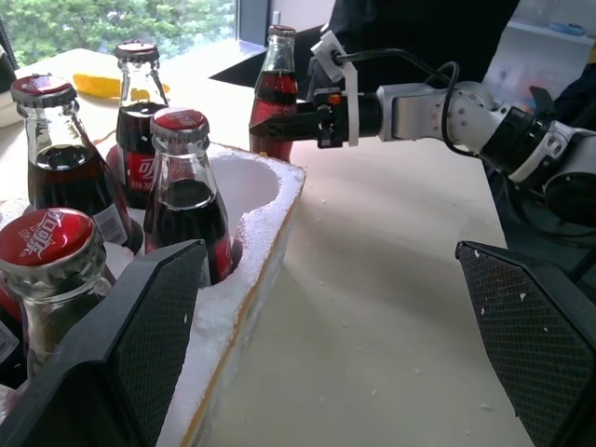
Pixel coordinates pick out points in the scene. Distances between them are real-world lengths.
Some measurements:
Operator: Distance, point (x=279, y=163) to point (x=356, y=242)?
Robot: The distance is about 136 mm.
Operator: What's the distance from my viewpoint to point (x=318, y=390)?
Robot: Roughly 261 mm.
Operator: How far back from the lens is point (x=422, y=199)?
Robot: Close to 476 mm.
Operator: What's the z-distance of point (x=577, y=321) from the camera?
Robot: I'd estimate 61 mm.
Operator: Give me the depth of point (x=398, y=306).
Robot: Close to 331 mm.
Operator: I'm checking: point (x=374, y=297) further than 200 mm from the camera? Answer yes or no.
Robot: yes
Operator: Camera-to-point (x=356, y=242) range?
Robot: About 390 mm.
